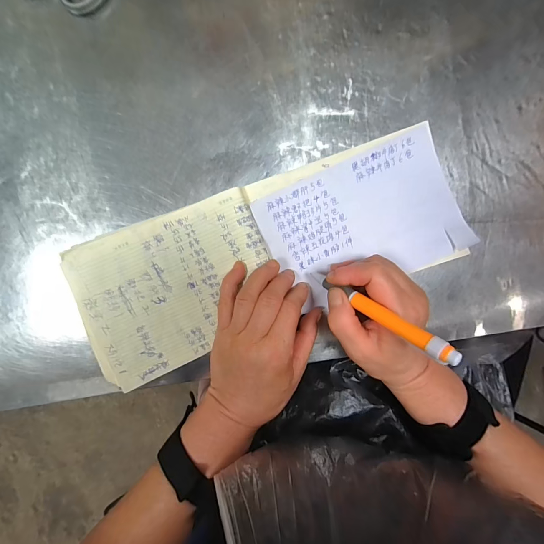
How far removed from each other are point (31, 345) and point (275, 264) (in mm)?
238

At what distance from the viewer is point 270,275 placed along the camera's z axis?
0.860 feet

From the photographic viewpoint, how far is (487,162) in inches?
11.46

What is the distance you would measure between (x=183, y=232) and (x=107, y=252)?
0.069 meters

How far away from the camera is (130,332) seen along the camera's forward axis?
272mm

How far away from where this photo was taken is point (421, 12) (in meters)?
0.279

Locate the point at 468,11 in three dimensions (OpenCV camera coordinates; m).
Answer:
(0.184, -0.245, 0.280)

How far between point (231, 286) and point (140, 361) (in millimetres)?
109

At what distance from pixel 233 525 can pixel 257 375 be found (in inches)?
3.79

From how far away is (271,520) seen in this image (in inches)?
6.37

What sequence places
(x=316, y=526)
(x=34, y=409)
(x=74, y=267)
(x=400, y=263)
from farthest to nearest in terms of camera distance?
(x=34, y=409) → (x=400, y=263) → (x=74, y=267) → (x=316, y=526)

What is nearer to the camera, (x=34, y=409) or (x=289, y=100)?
(x=289, y=100)

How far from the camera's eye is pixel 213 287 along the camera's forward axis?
0.279 meters

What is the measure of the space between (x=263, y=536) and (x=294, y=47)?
1.187 feet

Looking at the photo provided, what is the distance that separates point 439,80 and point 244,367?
12.43 inches

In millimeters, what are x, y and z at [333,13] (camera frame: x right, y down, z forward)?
(57, -239, 273)

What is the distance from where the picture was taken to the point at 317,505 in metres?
0.169

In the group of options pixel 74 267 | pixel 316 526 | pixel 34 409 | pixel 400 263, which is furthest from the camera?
pixel 34 409

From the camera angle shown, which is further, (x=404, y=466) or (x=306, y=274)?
(x=306, y=274)

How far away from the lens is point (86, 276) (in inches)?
10.22

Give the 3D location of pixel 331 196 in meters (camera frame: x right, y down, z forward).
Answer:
(0.056, -0.071, 0.281)

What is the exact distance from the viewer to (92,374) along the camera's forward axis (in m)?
0.284
